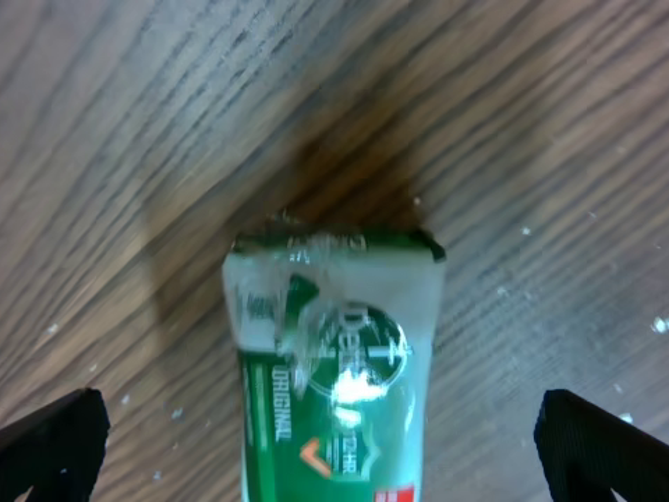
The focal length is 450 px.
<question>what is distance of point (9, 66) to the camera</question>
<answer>11.7 centimeters</answer>
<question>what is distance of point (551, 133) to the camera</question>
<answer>12.6 centimeters</answer>
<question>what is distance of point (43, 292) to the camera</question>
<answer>14.0 centimeters</answer>
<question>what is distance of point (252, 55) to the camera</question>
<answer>11.7 centimeters</answer>
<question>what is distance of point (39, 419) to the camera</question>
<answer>7.5 centimeters</answer>
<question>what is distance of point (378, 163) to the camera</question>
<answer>12.8 centimeters</answer>
